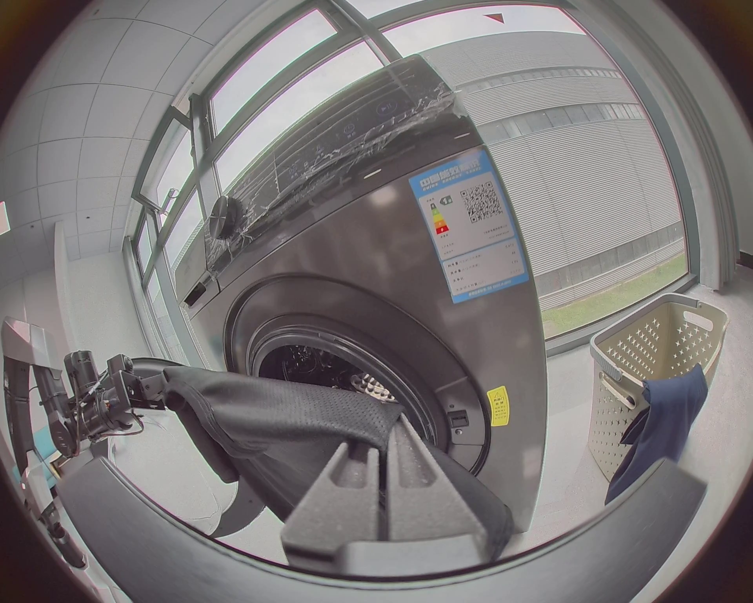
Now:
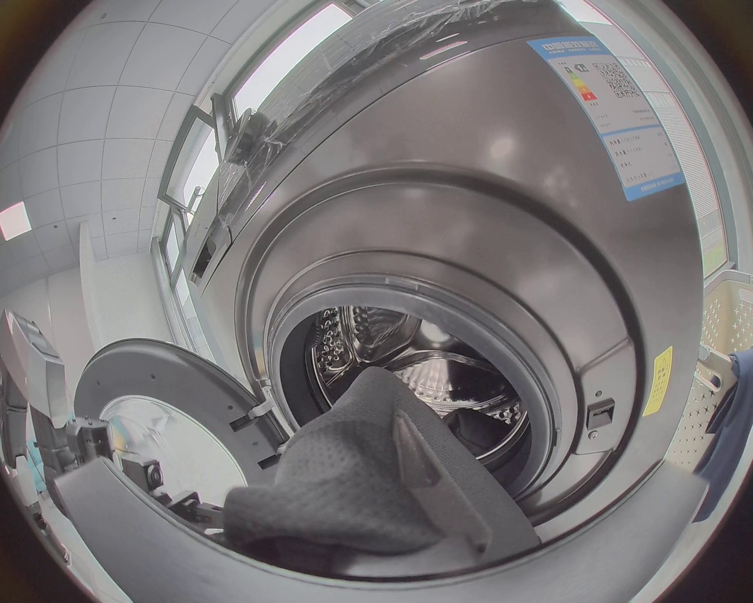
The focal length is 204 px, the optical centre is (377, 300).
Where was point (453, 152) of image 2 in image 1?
[349, 272]
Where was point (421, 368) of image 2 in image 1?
hidden
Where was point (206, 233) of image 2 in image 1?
[198, 278]
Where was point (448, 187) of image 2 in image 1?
[347, 290]
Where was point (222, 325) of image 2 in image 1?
[211, 345]
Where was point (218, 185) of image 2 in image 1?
[205, 245]
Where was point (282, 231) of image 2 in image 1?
[257, 293]
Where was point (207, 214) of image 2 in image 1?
[196, 261]
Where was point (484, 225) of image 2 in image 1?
[366, 312]
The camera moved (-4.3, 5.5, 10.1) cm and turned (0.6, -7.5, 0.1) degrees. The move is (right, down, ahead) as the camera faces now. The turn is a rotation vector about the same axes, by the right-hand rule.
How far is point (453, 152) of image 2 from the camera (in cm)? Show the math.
Same point in image 1: (349, 272)
Lens distortion: too large to triangulate
Depth ≈ 9.1 cm
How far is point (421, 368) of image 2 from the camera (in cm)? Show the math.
Same point in image 1: hidden, so can't triangulate
Depth ≈ 48.2 cm
